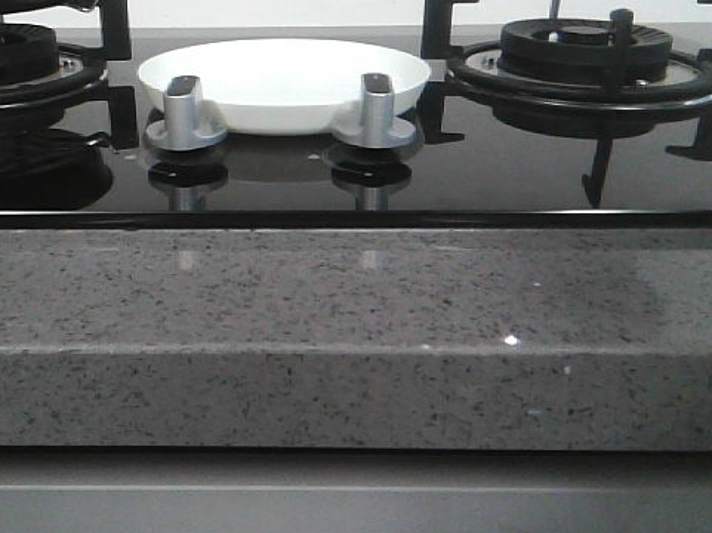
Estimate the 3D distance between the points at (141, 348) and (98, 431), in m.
0.04
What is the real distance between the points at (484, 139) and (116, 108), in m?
0.46
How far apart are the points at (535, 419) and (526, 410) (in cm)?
0.5
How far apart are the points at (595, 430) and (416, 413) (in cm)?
6.0
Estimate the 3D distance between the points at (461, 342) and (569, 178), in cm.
68.4
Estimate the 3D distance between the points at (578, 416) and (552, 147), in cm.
65.3
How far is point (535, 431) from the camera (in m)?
0.24
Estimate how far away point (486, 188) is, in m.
0.85
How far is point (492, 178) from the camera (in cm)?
84.2
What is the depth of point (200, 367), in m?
0.24
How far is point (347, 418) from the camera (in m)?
0.24
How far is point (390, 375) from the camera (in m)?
0.24
